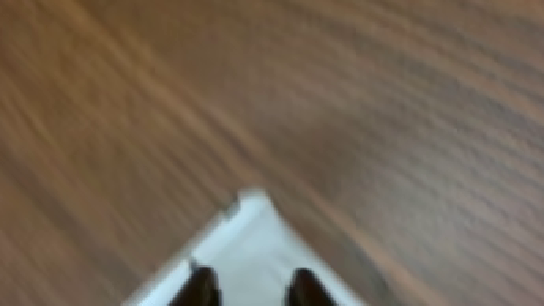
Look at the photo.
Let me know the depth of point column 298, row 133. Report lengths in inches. ~8.2 inches.
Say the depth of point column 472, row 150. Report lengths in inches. ~7.9 inches.
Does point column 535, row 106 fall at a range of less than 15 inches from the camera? Yep.
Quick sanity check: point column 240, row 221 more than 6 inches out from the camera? Yep.
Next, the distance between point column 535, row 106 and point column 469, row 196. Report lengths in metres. ~0.044 metres.
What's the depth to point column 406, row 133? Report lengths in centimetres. ~20.4 centimetres.
